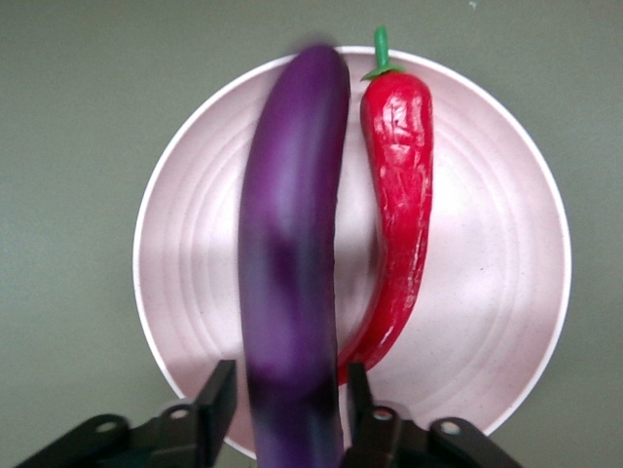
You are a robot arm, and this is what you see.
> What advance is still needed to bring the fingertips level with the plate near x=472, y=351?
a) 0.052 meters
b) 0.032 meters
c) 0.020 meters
c
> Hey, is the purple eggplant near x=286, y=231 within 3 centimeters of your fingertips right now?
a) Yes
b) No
b
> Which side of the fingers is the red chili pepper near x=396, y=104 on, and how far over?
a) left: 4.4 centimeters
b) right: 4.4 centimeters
b
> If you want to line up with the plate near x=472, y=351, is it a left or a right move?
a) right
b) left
a
